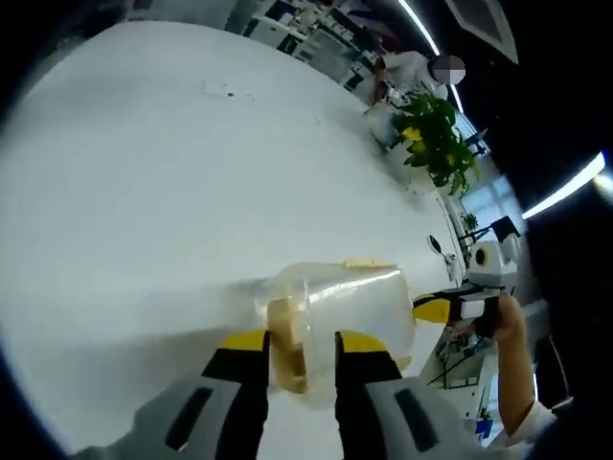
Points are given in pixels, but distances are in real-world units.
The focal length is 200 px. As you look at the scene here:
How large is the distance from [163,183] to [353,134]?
1.725ft

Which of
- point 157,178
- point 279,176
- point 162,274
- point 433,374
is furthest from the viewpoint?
point 433,374

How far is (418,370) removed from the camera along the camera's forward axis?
305mm

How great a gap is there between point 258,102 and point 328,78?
2.346 ft

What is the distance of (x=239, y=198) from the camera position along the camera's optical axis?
20.8 cm

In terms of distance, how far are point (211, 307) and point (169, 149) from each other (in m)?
0.171

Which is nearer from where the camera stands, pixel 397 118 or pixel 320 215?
pixel 320 215

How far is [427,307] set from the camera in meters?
0.197

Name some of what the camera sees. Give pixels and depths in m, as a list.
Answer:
- white bench (172, 182): 0.164 m
- latch (289, 347): 0.106 m

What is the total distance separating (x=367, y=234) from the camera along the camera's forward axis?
0.342m

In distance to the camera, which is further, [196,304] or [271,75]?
[271,75]

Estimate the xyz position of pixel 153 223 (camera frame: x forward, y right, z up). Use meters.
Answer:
(0.141, -0.131, 0.012)

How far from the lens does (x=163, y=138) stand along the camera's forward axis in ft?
0.554

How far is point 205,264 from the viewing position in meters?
0.161

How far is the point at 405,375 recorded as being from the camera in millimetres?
275

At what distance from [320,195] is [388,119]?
1.874 feet

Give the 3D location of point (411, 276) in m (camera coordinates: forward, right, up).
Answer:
(0.404, 0.243, -0.087)

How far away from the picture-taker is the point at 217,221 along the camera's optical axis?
183 mm
